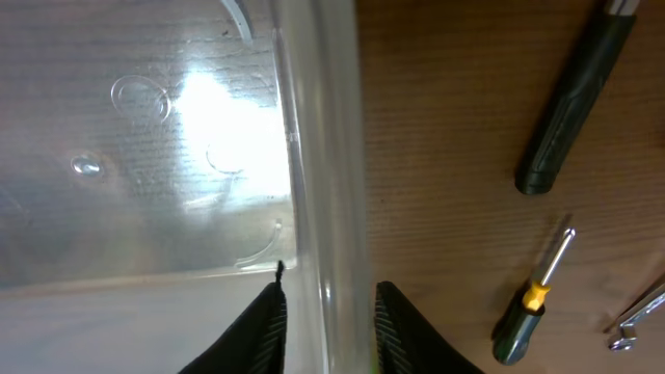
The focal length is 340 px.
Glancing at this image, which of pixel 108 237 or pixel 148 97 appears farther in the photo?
pixel 108 237

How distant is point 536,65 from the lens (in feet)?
0.441

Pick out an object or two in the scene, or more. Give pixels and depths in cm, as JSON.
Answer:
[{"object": "small screwdriver", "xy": [525, 311], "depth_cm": 23.2}]

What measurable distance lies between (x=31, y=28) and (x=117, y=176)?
61 millimetres

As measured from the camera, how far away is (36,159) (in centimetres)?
13.9

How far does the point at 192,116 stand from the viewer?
5.28 inches

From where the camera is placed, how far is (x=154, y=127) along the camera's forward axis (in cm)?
13.5

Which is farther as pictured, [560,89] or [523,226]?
[523,226]

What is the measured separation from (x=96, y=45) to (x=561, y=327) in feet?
1.193

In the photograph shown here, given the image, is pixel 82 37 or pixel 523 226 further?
pixel 523 226

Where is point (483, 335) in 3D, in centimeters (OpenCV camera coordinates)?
(12.7, 12.3, 27.5)

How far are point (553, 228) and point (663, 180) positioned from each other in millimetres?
59

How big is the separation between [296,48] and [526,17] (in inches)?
3.34

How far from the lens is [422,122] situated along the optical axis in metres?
0.146

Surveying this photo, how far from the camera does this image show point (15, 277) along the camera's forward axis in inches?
7.17

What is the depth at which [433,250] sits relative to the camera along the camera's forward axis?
0.201 m

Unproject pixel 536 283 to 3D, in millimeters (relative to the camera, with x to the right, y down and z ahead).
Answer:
(137, 65, 222)

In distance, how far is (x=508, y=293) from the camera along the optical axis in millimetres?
239
